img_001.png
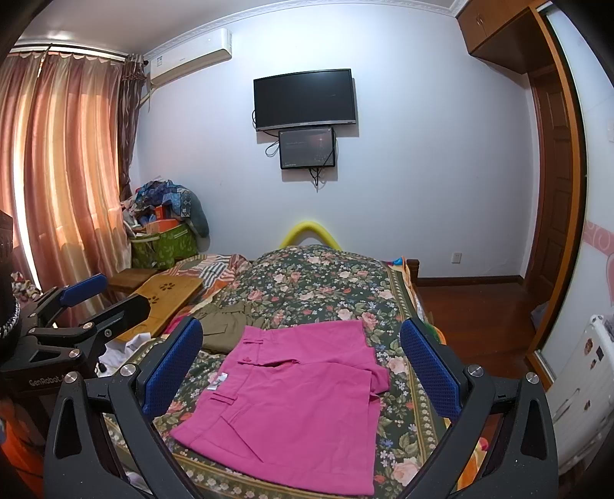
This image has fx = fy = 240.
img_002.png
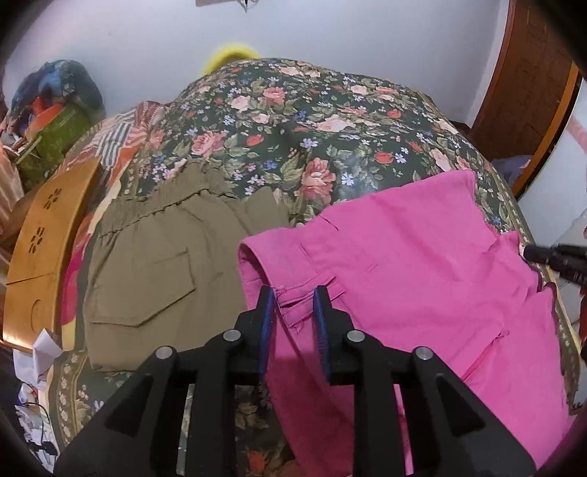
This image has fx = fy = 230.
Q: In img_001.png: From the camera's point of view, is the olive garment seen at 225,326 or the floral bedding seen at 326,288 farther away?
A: floral bedding
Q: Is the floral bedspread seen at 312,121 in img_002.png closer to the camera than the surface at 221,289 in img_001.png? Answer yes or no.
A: yes
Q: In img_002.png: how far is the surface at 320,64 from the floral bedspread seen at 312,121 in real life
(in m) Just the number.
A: 1.16
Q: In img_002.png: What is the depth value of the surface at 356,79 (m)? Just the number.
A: 0.44
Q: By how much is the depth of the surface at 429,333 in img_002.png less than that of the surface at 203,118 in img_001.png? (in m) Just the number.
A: 1.53
